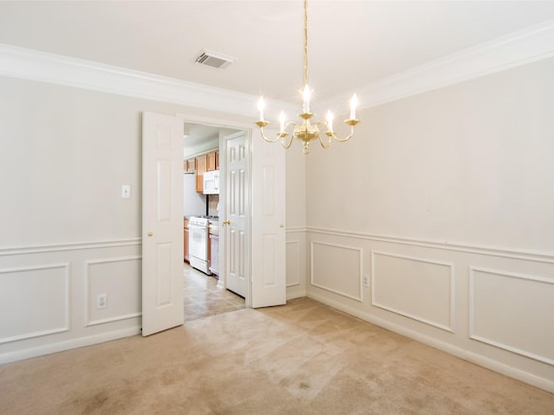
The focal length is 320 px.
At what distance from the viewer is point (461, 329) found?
8.79 ft

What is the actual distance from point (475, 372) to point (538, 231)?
113 cm

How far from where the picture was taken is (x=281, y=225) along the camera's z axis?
3945 millimetres

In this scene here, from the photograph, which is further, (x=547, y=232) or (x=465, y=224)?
(x=465, y=224)

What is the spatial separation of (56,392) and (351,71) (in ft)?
11.2

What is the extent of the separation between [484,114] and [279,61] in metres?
1.69

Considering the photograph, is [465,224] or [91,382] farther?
[465,224]

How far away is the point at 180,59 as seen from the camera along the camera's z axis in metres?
2.70

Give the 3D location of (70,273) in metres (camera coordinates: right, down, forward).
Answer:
(-1.79, 0.57, 2.76)

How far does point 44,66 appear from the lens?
8.56 ft

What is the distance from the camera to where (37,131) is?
2614mm

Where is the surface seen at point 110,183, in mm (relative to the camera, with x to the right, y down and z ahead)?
(-1530, -223, 2928)

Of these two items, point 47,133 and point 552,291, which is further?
point 47,133

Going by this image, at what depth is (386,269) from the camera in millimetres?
3271

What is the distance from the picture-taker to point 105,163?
9.52 ft

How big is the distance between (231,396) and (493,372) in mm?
1937

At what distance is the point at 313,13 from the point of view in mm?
2038

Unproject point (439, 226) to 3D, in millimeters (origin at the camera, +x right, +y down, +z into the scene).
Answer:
(1412, 170, 2836)

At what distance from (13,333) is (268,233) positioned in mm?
2500

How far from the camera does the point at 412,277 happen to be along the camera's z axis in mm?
3040

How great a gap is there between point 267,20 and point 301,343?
8.44ft

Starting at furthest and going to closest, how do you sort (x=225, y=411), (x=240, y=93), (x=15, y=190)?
(x=240, y=93)
(x=15, y=190)
(x=225, y=411)

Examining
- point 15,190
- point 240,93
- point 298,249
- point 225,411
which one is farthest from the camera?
point 298,249
